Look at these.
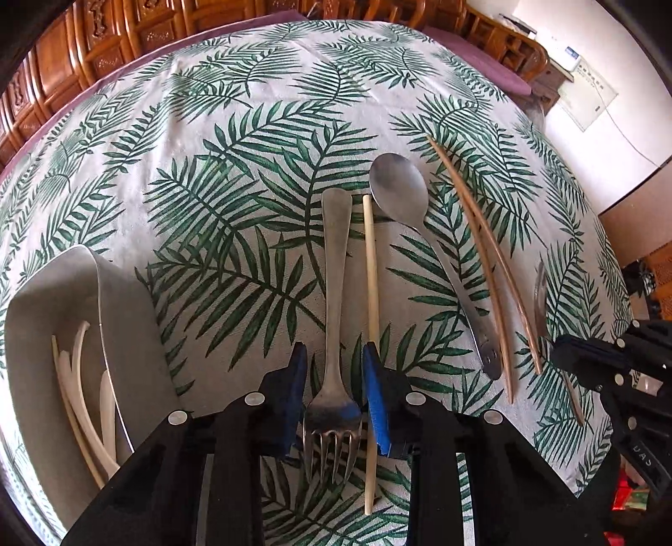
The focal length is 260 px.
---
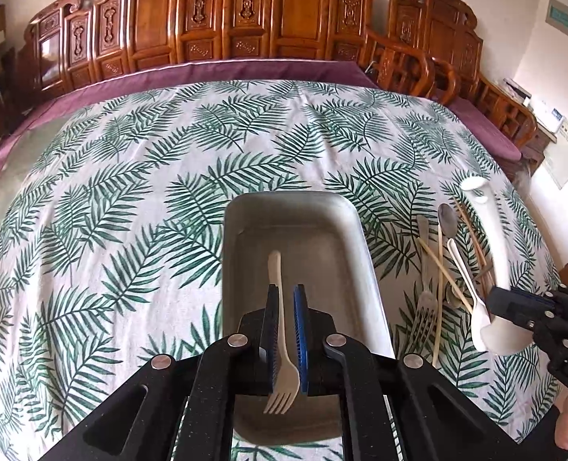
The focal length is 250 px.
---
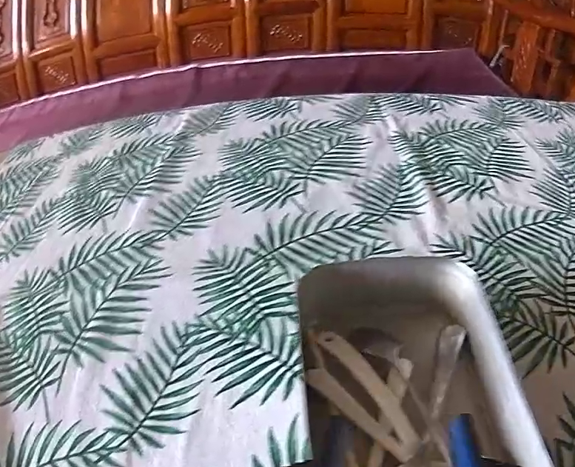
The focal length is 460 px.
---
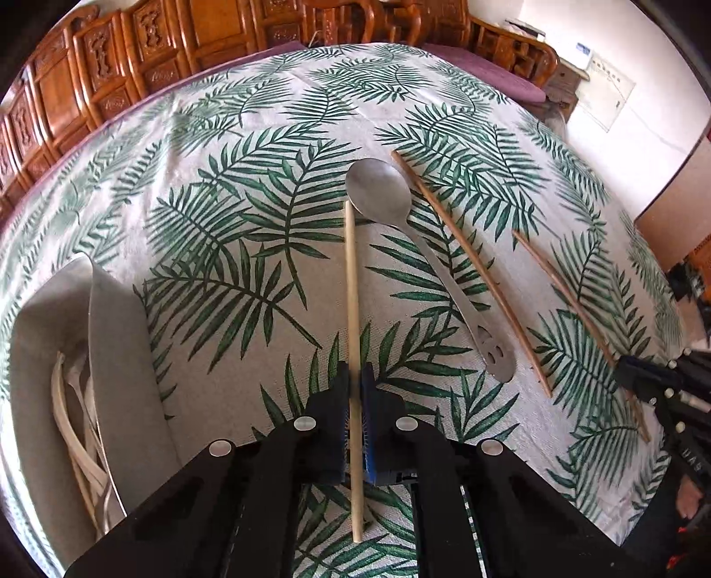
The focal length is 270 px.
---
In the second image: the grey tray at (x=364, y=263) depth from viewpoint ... 20.8 cm
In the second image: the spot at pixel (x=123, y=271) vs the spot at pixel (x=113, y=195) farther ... the spot at pixel (x=113, y=195)
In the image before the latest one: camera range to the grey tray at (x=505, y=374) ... 23.4 cm
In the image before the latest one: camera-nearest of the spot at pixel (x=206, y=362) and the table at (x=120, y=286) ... the spot at pixel (x=206, y=362)
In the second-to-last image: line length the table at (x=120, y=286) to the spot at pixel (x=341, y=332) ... 19.9 cm
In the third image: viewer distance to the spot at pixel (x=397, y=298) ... 32.1 cm
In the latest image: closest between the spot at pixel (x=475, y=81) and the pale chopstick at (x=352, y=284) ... the pale chopstick at (x=352, y=284)
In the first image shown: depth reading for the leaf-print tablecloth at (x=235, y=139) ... 16.8 cm
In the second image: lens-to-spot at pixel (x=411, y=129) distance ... 45.0 cm
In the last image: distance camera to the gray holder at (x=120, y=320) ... 10.4 cm
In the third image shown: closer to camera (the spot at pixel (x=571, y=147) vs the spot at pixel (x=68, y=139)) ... the spot at pixel (x=571, y=147)
